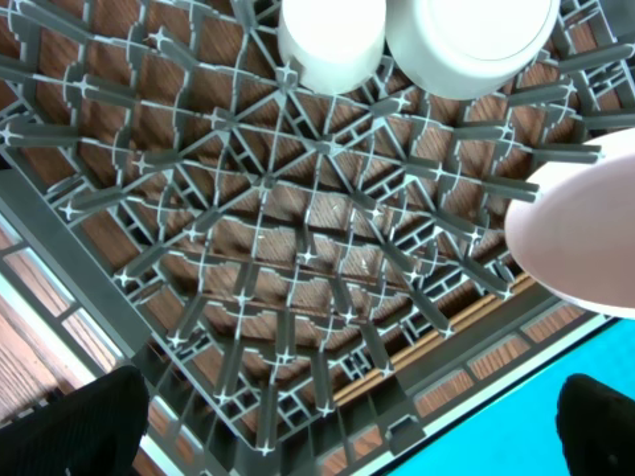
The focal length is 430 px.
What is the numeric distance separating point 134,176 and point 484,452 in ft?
1.42

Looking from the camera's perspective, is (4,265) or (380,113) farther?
(380,113)

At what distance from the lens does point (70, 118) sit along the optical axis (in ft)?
1.12

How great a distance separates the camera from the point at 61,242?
0.34m

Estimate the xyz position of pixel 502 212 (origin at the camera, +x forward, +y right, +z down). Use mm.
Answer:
(373, 166, -23)

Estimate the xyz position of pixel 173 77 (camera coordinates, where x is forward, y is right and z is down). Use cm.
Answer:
(34.2, -11.0, -12.4)

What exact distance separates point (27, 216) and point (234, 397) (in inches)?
8.51

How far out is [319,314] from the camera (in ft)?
1.26

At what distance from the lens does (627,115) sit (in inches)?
12.24

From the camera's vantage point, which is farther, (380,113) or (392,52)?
(380,113)

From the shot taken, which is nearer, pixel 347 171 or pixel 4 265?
pixel 4 265

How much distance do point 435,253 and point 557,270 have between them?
0.11 metres

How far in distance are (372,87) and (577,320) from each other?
24.0 centimetres

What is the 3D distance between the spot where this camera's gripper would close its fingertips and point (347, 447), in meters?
0.28

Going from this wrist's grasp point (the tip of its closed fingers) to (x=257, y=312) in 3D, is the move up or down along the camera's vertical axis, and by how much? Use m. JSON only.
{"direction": "down", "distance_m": 0.030}

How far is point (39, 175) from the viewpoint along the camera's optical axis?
1.148ft

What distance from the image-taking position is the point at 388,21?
286 millimetres

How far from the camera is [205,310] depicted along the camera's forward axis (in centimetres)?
37.7

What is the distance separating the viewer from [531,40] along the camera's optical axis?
26.3cm

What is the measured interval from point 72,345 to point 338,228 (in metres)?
0.21

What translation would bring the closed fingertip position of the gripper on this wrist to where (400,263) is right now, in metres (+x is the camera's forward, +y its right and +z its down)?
(0.243, 0.059, -0.014)

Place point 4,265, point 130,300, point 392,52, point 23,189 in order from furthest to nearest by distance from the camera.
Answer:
point 130,300 → point 23,189 → point 392,52 → point 4,265

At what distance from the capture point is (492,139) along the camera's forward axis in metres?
0.30

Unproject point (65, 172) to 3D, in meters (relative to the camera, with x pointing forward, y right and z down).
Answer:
(0.352, -0.196, -0.051)

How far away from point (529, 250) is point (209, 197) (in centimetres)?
24.9

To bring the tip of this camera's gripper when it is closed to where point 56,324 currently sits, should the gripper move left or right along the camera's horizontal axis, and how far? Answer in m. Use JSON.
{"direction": "left", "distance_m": 0.173}

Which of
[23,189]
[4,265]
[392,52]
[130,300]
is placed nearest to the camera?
[4,265]
